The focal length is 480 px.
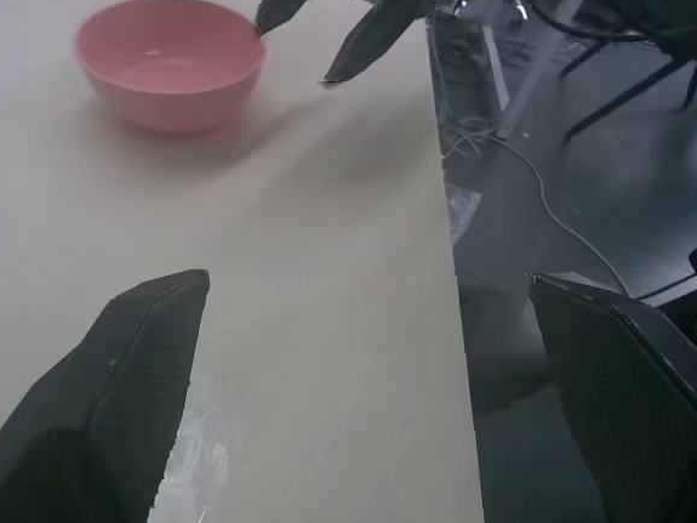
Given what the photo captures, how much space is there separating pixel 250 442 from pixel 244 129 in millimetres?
239

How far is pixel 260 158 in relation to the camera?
35.2 cm

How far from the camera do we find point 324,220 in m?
0.33

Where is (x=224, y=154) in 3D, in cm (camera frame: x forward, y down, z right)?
(34.9, -7.9, -9.1)

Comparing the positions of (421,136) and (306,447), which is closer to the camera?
(306,447)

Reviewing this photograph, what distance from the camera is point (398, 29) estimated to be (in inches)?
11.46

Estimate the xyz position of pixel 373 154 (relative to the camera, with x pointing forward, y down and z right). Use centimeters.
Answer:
(37.7, -8.4, 2.0)

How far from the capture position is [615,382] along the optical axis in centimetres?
7.4

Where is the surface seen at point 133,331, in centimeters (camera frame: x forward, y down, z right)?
(6.7, 1.0, -3.1)

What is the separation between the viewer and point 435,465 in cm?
23.8

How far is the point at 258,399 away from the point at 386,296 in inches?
3.97

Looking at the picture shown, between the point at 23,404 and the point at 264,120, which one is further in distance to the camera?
the point at 264,120

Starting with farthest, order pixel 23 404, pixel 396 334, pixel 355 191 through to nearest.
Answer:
pixel 355 191
pixel 396 334
pixel 23 404

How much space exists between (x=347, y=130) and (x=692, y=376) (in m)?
0.35

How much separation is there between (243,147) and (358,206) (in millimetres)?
99

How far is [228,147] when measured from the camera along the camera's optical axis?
35.4 cm

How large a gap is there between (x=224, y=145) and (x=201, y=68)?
80 millimetres

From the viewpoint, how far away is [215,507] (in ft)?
0.68

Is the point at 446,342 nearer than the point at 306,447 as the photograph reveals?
No

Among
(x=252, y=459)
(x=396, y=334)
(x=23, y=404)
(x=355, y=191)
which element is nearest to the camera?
(x=23, y=404)

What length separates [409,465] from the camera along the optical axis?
235mm

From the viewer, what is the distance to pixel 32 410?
0.06 metres
